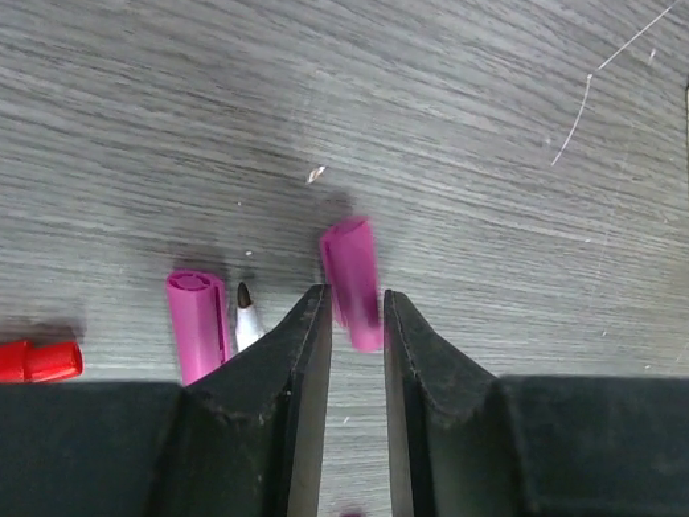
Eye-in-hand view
What's the range from the camera to the point at x=402, y=176?
A. 14 centimetres B. 7 centimetres
A
Say how far the blurred magenta pen cap at x=351, y=270 is from the red cap at x=5, y=360.
A. 9 centimetres B. 4 centimetres C. 18 centimetres D. 2 centimetres
A
Is the point at x=363, y=447 farther from the camera than the blurred magenta pen cap at x=351, y=270, or is it the other way around?
A. the point at x=363, y=447 B. the blurred magenta pen cap at x=351, y=270
A
Please tell me the depth of the red cap at x=5, y=360 as seen from the camera.
A. 12 centimetres B. 22 centimetres C. 7 centimetres
A
Could you check if the point at x=314, y=78 is closer to the camera than 20 centimetres?
A. Yes B. No
A
What distance separates the point at x=620, y=310 from the camera?
A. 22 centimetres B. 10 centimetres
A
